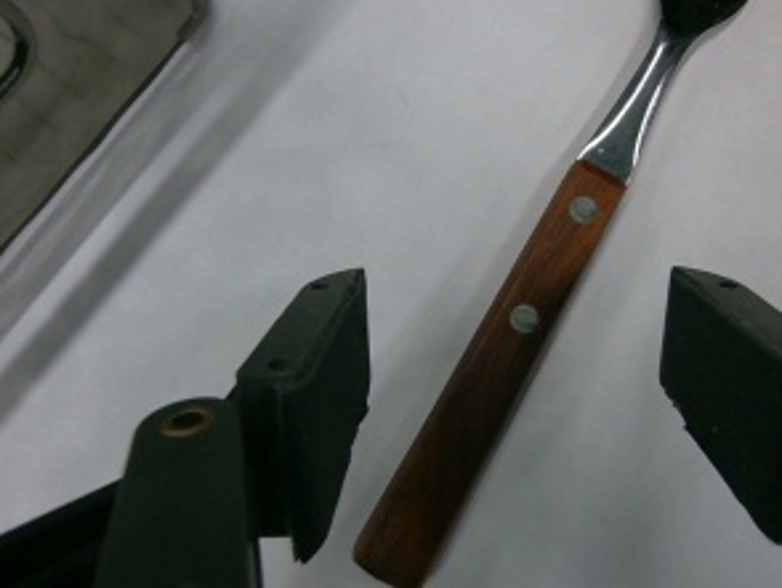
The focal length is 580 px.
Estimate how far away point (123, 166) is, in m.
0.14
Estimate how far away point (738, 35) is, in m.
0.14
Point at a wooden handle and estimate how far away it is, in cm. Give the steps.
Position in the image: (402, 541)
Edges: (463, 360), (521, 392)
Size in the image = sqrt((521 - 463)^2 + (392 - 360)^2) = 66 px
Actual size ≈ 1.4 cm
Distance from the camera = focal length * actual size / size in the image = 580 * 1.4 / 66 = 12.3 cm
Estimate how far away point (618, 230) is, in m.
0.13
